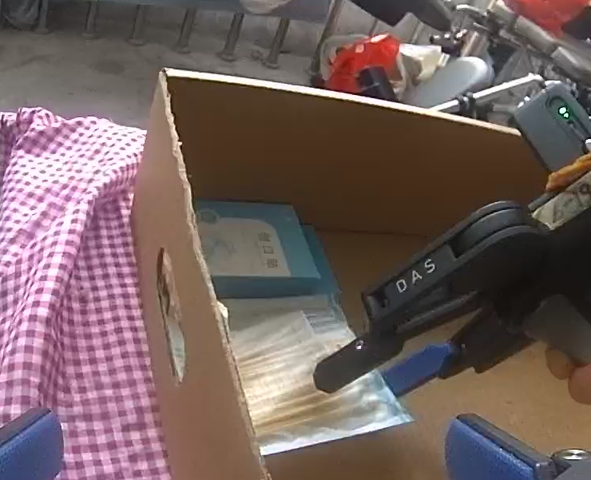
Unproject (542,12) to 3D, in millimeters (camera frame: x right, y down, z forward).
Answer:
(606, -559, 1308)

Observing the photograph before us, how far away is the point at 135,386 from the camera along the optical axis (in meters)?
0.31

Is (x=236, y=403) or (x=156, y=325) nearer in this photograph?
(x=236, y=403)

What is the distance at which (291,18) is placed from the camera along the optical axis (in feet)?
5.68

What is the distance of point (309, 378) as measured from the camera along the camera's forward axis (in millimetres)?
331

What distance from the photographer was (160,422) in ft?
0.96

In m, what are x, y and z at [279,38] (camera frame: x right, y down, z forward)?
(-0.045, -0.626, 1.800)

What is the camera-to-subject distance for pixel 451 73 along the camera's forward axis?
1.22 m

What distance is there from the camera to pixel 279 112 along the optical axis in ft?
1.24

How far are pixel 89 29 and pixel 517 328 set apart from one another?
5.450ft

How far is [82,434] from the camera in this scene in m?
0.28

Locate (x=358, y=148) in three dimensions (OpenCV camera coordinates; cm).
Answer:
(4.5, -6.4, 41.8)

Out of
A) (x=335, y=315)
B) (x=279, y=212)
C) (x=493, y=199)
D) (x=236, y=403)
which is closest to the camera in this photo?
(x=236, y=403)

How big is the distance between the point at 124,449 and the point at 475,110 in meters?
1.03

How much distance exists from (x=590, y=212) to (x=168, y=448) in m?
0.22

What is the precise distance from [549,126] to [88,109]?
4.222 feet

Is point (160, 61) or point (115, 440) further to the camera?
point (160, 61)

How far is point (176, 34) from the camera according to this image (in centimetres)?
172.1

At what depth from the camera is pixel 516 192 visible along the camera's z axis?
497mm

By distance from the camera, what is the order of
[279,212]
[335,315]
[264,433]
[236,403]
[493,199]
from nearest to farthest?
1. [236,403]
2. [264,433]
3. [335,315]
4. [279,212]
5. [493,199]

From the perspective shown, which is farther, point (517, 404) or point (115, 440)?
point (517, 404)

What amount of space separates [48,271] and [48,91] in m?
1.22

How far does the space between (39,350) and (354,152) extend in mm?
251
